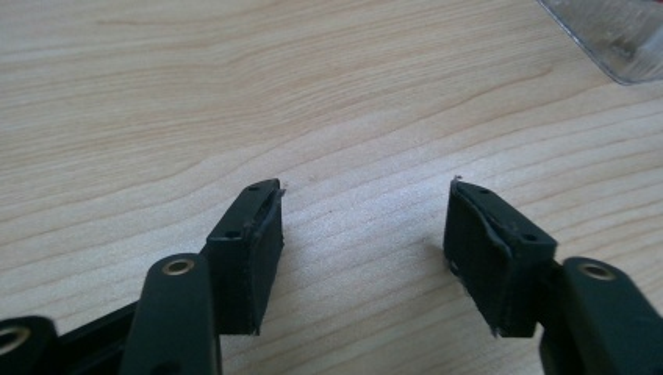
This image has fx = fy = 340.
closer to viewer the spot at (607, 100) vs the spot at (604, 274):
spot at (604, 274)
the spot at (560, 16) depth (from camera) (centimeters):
17
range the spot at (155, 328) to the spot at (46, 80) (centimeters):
15
